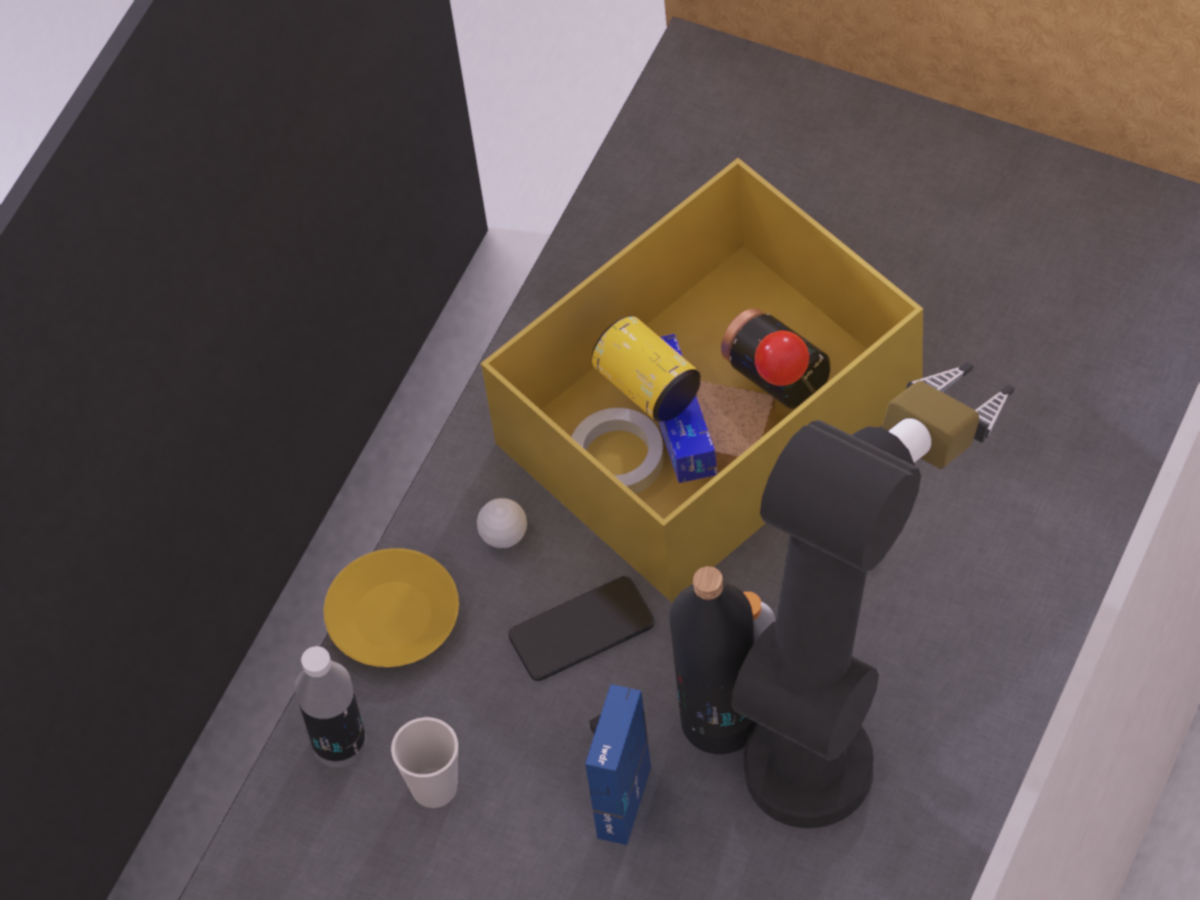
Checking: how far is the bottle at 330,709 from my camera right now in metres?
3.89 metres
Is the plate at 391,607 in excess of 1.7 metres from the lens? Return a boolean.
true
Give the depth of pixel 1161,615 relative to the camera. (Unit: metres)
4.04 metres
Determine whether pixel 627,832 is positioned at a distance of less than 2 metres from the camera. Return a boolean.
false
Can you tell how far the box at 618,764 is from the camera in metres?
3.78 metres
